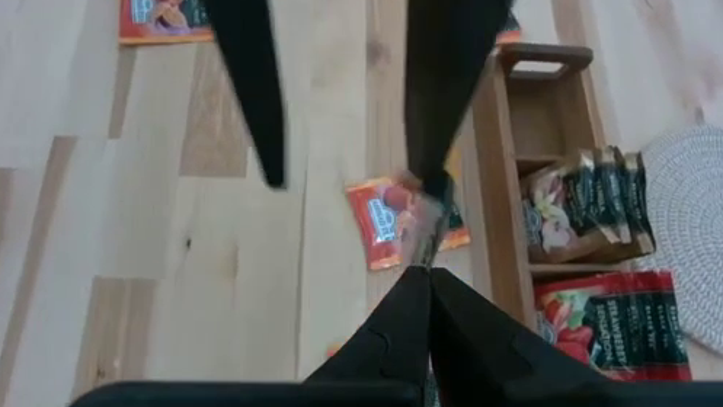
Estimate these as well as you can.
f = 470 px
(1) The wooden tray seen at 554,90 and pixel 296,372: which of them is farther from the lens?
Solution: The wooden tray seen at 554,90
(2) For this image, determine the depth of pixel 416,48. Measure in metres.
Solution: 0.103 metres
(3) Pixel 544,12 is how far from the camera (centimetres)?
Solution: 42.6 centimetres
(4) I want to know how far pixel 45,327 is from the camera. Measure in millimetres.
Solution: 296 millimetres
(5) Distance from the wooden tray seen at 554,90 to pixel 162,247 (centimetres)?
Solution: 31.4 centimetres
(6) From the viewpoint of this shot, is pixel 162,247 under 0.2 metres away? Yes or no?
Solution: No
